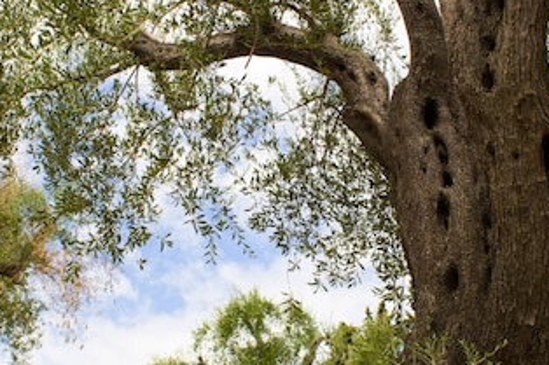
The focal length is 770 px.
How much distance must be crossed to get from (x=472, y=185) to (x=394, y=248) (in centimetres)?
334

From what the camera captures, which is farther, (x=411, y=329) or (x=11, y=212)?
(x=11, y=212)

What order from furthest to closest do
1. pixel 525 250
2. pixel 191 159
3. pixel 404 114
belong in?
pixel 191 159 → pixel 404 114 → pixel 525 250

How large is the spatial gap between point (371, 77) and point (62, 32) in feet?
11.0

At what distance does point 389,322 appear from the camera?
31.1 ft

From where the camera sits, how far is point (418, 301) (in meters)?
6.91

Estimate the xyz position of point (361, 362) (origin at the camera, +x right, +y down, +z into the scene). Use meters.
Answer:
(3.07, 6.38, 27.27)

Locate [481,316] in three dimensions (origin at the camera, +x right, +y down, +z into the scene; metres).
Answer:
(1.70, 1.11, 6.33)

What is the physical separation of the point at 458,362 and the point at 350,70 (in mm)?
3416

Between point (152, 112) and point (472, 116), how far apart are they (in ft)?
14.6

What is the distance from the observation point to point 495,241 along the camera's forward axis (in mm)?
6355

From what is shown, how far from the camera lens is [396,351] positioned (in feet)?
23.8

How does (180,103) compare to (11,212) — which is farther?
(11,212)

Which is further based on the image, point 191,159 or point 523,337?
point 191,159

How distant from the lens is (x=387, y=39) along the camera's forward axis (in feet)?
36.9

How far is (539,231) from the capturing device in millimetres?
6209

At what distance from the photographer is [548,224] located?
20.4 feet

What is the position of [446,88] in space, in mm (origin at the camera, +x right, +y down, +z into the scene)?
(1700, -933, 7614)

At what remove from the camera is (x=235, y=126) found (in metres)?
9.71

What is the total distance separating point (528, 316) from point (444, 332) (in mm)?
691

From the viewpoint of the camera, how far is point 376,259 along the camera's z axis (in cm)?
1021

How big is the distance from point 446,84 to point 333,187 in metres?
3.04

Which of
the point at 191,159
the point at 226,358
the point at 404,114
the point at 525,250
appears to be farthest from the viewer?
the point at 226,358
